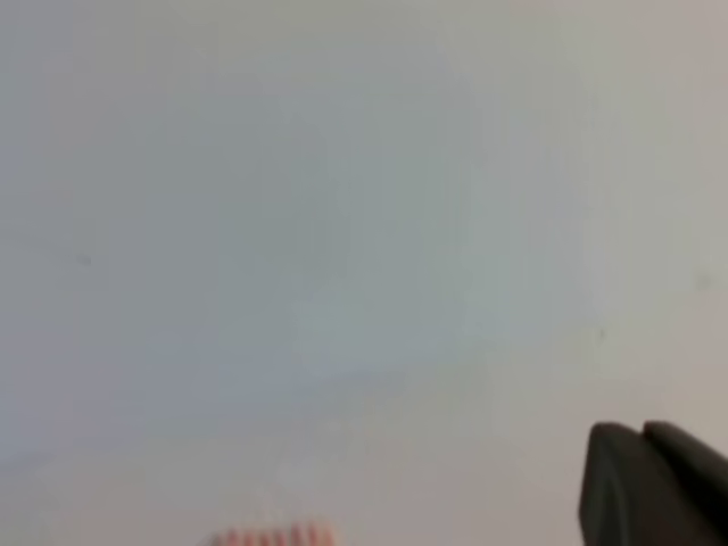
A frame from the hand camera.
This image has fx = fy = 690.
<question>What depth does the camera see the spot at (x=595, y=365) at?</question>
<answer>21.3in</answer>
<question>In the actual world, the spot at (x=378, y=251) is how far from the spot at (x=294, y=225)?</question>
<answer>2.7in</answer>
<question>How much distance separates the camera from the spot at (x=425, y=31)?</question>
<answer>17.4in</answer>
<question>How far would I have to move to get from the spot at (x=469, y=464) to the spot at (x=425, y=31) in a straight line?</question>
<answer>11.5in</answer>
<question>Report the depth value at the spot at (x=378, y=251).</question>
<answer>20.6in</answer>
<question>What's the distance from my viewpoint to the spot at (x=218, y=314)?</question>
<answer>20.8in</answer>
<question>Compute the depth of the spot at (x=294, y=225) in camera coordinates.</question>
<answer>19.5in</answer>
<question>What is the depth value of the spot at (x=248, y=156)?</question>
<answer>18.2in</answer>
